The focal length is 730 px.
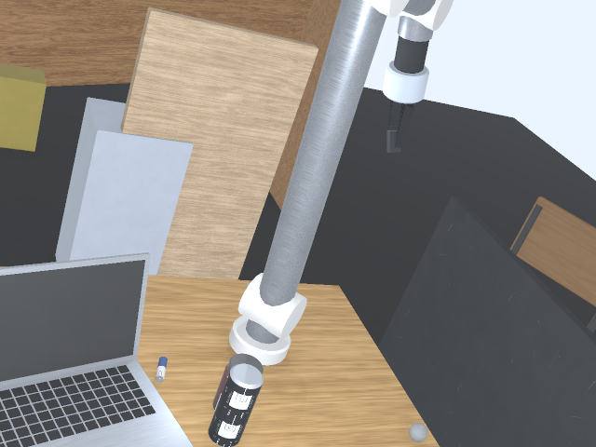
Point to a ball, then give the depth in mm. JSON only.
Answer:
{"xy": [418, 432], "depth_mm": 1278}

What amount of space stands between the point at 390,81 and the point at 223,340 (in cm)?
59.0

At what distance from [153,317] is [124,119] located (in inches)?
47.20

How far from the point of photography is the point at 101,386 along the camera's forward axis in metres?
1.147

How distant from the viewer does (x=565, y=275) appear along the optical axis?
270.5cm

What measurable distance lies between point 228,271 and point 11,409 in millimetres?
1845

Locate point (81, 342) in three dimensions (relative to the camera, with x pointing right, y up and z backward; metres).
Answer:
(-0.340, -0.187, -1.145)

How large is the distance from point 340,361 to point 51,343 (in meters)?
0.562

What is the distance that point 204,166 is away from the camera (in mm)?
2583

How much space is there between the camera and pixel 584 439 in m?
1.270

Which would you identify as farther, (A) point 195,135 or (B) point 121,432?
(A) point 195,135

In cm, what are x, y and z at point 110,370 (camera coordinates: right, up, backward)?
(-30.5, -23.8, -118.3)

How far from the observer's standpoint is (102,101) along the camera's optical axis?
8.412 feet

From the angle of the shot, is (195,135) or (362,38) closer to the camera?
(362,38)

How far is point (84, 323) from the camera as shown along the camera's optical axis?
1.135 meters

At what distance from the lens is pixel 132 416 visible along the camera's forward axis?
1.115 metres

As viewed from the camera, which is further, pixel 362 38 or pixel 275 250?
pixel 275 250

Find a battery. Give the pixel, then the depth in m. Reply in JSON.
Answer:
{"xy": [161, 369], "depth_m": 1.222}

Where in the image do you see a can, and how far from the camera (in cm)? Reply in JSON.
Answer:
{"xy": [236, 405], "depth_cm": 109.3}

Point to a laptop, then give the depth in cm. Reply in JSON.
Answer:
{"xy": [78, 357], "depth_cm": 115.2}

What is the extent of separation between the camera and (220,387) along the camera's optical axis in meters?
1.178
